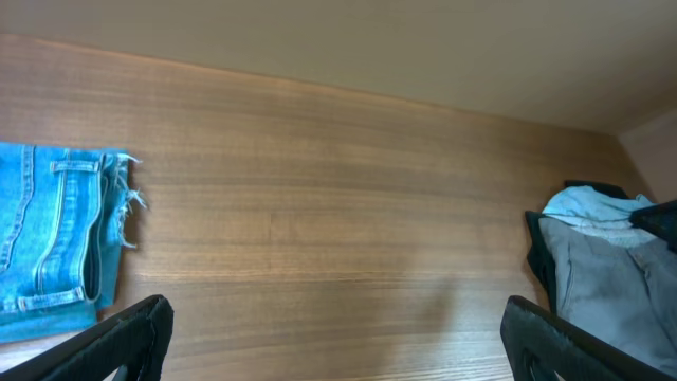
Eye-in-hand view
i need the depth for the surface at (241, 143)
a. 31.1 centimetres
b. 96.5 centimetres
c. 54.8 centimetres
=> c
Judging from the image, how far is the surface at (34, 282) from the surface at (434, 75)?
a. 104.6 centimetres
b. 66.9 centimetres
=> b
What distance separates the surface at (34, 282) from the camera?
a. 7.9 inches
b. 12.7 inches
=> b
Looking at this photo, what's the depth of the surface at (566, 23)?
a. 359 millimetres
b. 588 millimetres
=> b
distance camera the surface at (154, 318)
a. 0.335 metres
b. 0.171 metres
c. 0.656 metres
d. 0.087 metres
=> d
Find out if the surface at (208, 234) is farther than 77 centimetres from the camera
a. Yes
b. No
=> b
